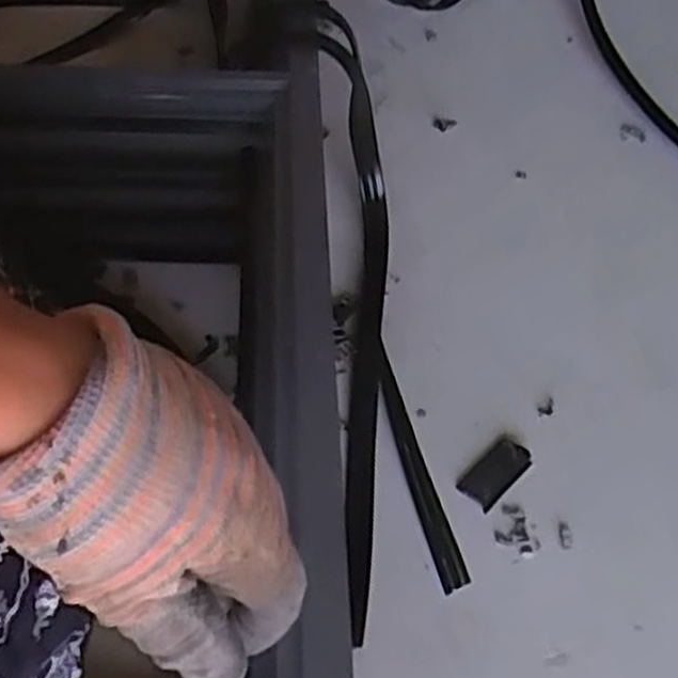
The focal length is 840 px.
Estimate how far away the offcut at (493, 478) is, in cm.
70.7
